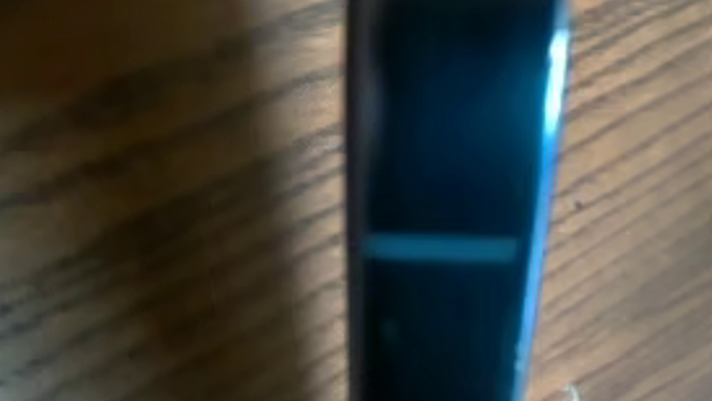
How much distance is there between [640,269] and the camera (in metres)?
0.238

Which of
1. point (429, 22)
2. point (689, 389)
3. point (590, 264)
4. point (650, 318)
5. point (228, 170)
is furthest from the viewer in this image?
point (689, 389)

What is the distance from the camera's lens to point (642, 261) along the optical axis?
237 millimetres

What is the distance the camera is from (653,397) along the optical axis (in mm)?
276

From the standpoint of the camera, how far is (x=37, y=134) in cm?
11.2

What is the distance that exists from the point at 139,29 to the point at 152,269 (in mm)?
37

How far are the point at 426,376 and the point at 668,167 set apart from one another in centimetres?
19.6

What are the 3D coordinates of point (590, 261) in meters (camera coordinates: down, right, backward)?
(0.016, 0.061, -0.218)

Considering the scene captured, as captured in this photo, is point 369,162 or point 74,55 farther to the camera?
point 74,55

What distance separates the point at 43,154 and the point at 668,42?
0.155 meters

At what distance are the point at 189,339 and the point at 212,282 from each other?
0.010 meters

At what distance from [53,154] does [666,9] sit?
149 millimetres

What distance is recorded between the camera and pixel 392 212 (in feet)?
0.155

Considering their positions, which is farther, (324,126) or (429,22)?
(324,126)

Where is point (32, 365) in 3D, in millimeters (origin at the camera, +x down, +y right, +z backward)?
(24, -47, -124)

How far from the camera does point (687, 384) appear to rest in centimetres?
29.1

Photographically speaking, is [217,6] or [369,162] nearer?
[369,162]

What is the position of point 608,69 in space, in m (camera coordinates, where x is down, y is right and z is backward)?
(-0.030, 0.058, -0.194)

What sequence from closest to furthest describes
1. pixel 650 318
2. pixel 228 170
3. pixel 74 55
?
pixel 74 55
pixel 228 170
pixel 650 318

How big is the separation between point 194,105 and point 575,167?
105 millimetres

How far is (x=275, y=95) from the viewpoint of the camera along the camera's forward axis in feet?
0.444

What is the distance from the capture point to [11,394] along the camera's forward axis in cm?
12.3

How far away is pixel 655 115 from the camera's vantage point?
21.5cm
